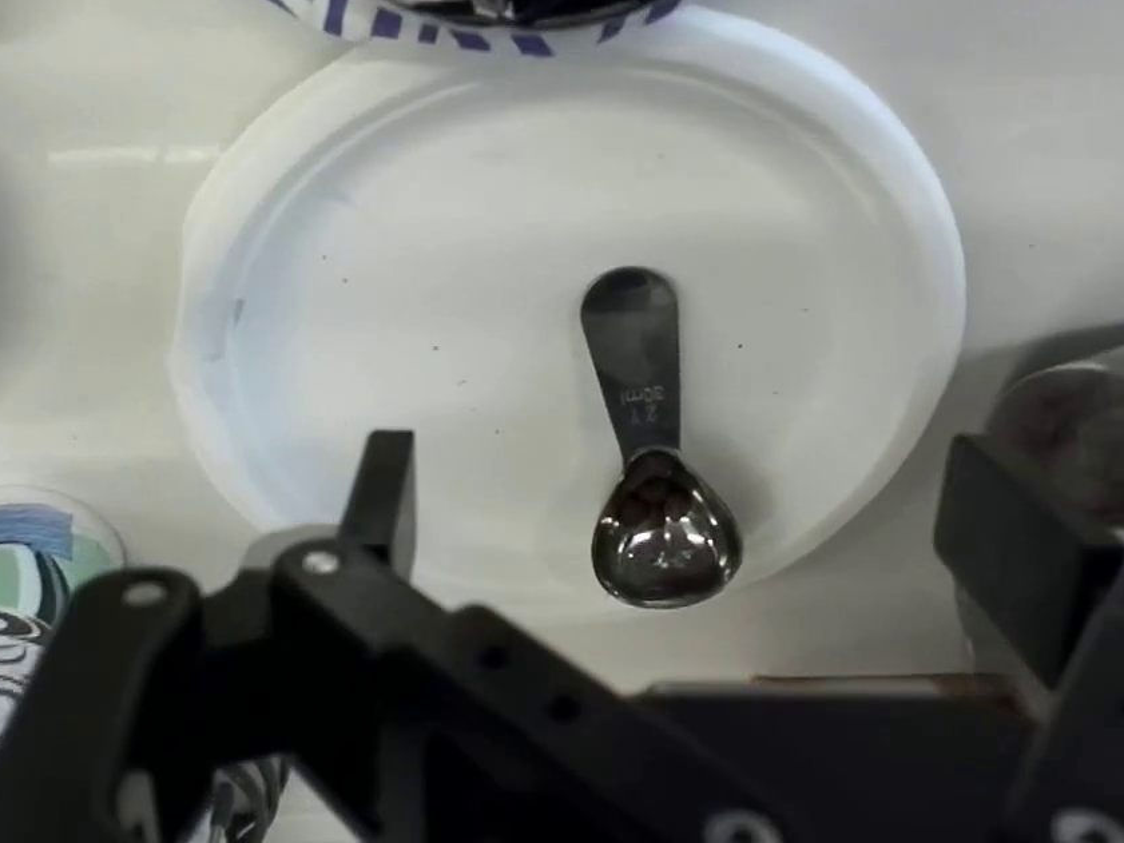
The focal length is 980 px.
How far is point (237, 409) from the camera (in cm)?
29.6
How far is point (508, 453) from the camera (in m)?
0.32
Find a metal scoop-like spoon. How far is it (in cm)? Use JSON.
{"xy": [638, 364], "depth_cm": 29.7}
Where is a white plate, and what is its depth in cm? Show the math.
Position in the image: (377, 242)
Endpoints: (171, 376), (965, 287)
Span in the image = √((965 - 171)² + (376 - 287)²) = 799 px
True span ≈ 22.6 cm
Distance = focal length × true span / span in the image = 980 × 22.6 / 799 = 27.7 cm
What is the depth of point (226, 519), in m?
0.34
